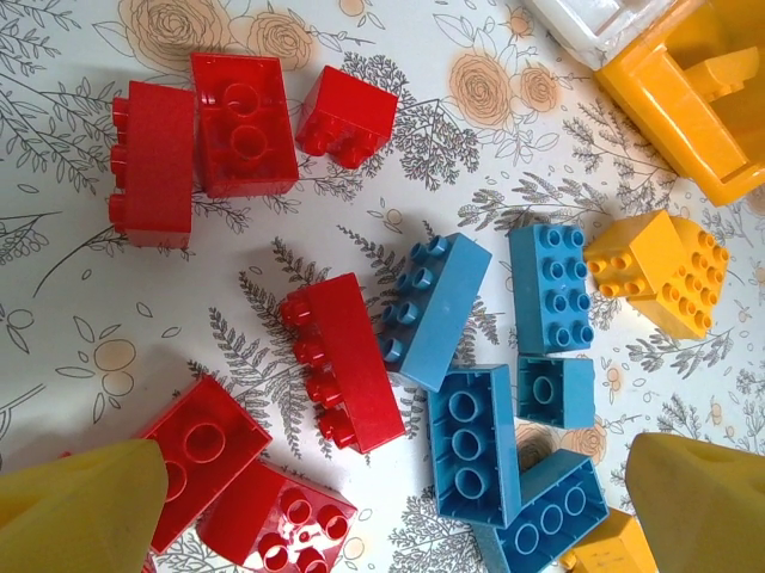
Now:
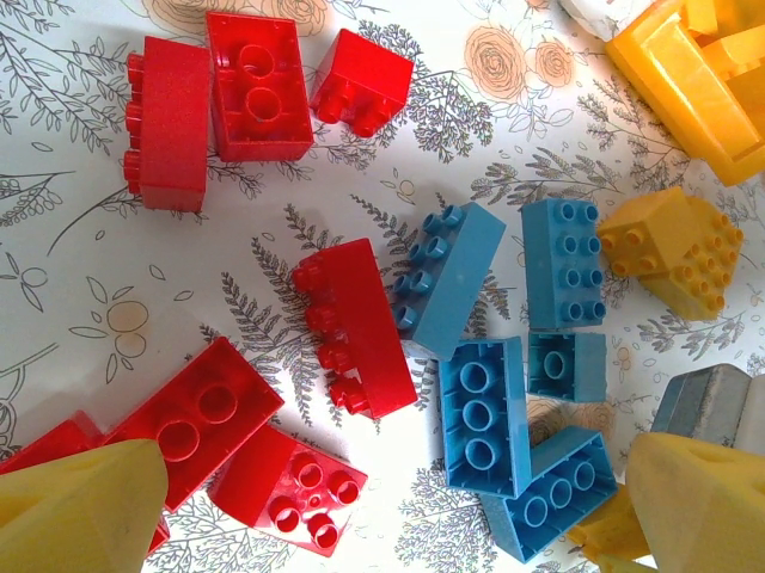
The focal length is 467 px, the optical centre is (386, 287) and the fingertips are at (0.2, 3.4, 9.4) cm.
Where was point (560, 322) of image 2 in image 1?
[547, 348]
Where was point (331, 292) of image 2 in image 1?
[318, 326]
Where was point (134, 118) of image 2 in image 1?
[119, 162]
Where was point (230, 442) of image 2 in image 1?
[218, 481]
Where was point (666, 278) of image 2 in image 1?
[653, 299]
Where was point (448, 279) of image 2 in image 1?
[435, 310]
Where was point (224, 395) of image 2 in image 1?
[211, 433]
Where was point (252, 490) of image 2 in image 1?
[241, 527]
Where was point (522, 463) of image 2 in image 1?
[512, 492]
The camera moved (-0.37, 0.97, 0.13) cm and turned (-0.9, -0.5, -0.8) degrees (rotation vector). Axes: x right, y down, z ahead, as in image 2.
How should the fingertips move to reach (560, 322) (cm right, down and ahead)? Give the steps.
In image 1: (547, 348)
Lens distortion: small
Corrected for the turn = (547, 348) rotated by (0.9, 0.5, 0.8) degrees = (550, 343)
Parallax in y = 343 - 322 = 21 px
Pixels from centre = 343 - 287 = 56 px
Depth = (focal length × move down - pixels from centre × move ahead) / parallax = (467 × 0.97 - 56 × 0.13) / 21 = (452.99 - 7.28) / 21 = 445.71 / 21 = 21.2 cm
Right of the camera = (x - centre x) × depth / focal length = (560 - 386) × 21.2 / 467 = 7.9 cm
Down from the camera = (y - centre y) × depth / focal length = (322 - 287) × 21.2 / 467 = 1.6 cm
From the fingertips = (right, down, depth) - fingertips = (7.9, 1.6, 21.2) - (0.2, 3.4, 9.4) = (7.7, -1.8, 11.8) cm
Is that point where the fingertips would close? no
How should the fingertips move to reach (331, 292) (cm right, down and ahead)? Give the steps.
In image 1: (318, 326)
Lens distortion: small
Corrected for the turn = (318, 326) rotated by (0.9, 0.5, 0.8) degrees = (322, 318)
Parallax in y = 318 - 292 = 26 px
Pixels from centre = 318 - 287 = 31 px
Depth = (focal length × move down - pixels from centre × move ahead) / parallax = (467 × 0.97 - 31 × 0.13) / 26 = (452.99 - 4.03) / 26 = 448.96 / 26 = 17.3 cm
Right of the camera = (x - centre x) × depth / focal length = (331 - 386) × 17.3 / 467 = -2.0 cm
Down from the camera = (y - centre y) × depth / focal length = (292 - 287) × 17.3 / 467 = 0.2 cm
From the fingertips = (right, down, depth) - fingertips = (-2.0, 0.2, 17.3) - (0.2, 3.4, 9.4) = (-2.2, -3.2, 7.9) cm
Is that point where the fingertips would close? no
